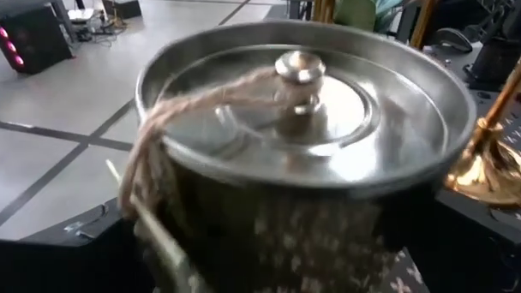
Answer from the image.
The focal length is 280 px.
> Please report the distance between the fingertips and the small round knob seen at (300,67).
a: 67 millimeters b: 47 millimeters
b
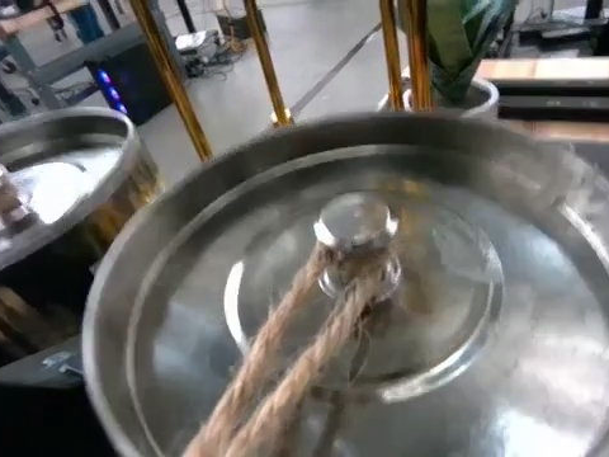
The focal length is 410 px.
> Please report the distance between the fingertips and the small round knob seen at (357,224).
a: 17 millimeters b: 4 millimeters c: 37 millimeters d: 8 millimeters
c
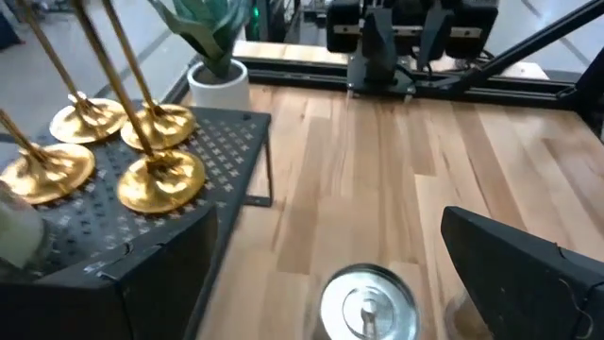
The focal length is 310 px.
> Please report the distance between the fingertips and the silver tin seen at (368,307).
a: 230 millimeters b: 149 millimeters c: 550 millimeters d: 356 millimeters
b
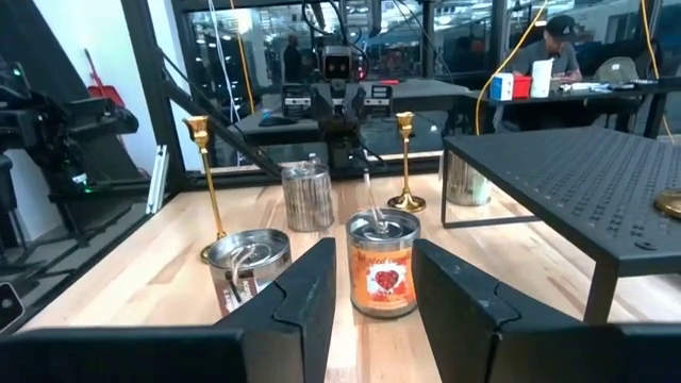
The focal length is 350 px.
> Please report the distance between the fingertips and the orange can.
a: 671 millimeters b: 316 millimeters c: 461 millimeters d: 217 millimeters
d
